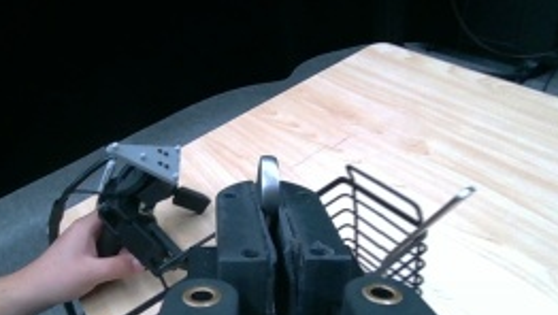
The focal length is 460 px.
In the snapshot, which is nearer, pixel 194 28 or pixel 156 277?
pixel 156 277

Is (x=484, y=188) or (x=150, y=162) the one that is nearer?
(x=150, y=162)

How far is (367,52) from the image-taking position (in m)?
0.767

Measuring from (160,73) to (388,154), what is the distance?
110.8 cm

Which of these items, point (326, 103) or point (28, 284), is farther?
point (326, 103)

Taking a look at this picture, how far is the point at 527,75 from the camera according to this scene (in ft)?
5.511

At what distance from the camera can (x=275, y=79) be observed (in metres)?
1.737

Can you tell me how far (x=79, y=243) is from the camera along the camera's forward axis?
1.421ft

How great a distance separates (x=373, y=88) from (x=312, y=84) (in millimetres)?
92

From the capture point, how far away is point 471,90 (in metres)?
0.640

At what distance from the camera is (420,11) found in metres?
1.702

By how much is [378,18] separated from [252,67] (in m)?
0.475

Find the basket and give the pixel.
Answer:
(384,211)

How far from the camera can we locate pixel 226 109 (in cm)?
169.3

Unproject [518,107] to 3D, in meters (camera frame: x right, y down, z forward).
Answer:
(0.286, -0.059, 0.598)

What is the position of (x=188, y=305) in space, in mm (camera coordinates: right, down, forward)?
(-13, 21, 65)

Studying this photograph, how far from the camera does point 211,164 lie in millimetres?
600

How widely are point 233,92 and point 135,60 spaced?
0.426 meters
